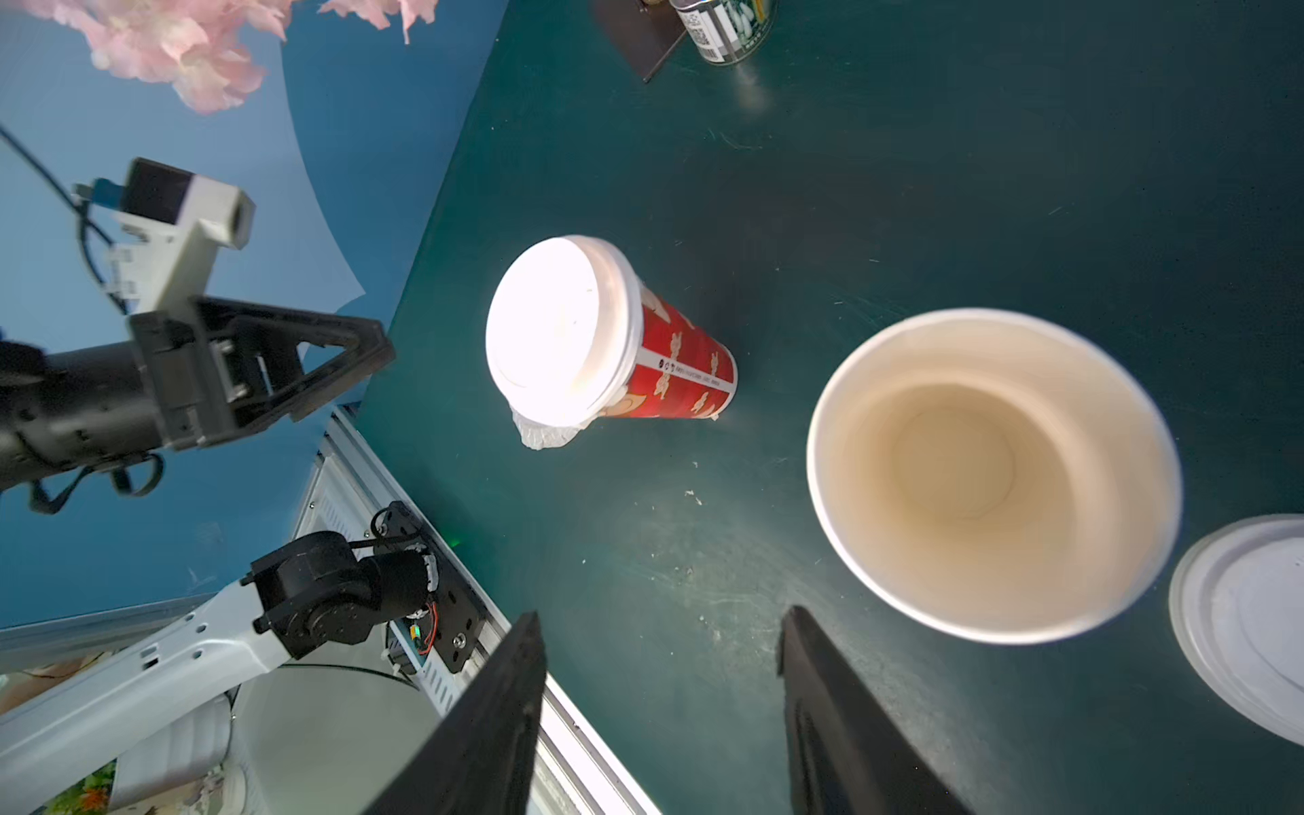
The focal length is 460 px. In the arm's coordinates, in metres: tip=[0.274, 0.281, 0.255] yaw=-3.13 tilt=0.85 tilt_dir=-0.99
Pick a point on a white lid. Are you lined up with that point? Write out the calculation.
White lid: pixel (564, 329)
Going straight down, the gripper lands at: (848, 543)
Offset right in the image ~ -0.088 m
Offset up in the image ~ 0.099 m
Image right, in the arm's axes = (cos(yaw), sin(yaw)) = (cos(-3.13), sin(-3.13)) = (-1.000, -0.012)
Image up, in the arm's axes = (-sin(yaw), cos(yaw)) = (0.012, -1.000)
Move = offset right * image right + offset up * image up = -0.088 * (-1.000, -0.012) + 0.099 * (0.012, -1.000) = (0.089, -0.098) m
Target = tip + move = (0.274, 0.281) + (0.089, -0.098) = (0.363, 0.183) m
Length of the move = sqrt(0.089**2 + (-0.098)**2) = 0.132 m
Lined up (within 0.02 m)? 0.132 >= 0.02, so no
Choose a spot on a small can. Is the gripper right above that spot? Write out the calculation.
Small can: pixel (722, 49)
Going straight down, the gripper lands at: (848, 543)
Offset right in the image ~ -0.065 m
Offset up in the image ~ 0.373 m
Image right, in the arm's axes = (cos(yaw), sin(yaw)) = (cos(-3.13), sin(-3.13)) = (-1.000, -0.012)
Image up, in the arm's axes = (-sin(yaw), cos(yaw)) = (0.012, -1.000)
Move = offset right * image right + offset up * image up = -0.065 * (-1.000, -0.012) + 0.373 * (0.012, -1.000) = (0.069, -0.372) m
Target = tip + move = (0.274, 0.281) + (0.069, -0.372) = (0.343, -0.091) m
Length of the move = sqrt(0.069**2 + (-0.372)**2) = 0.378 m
Lined up (within 0.02 m)? 0.378 >= 0.02, so no
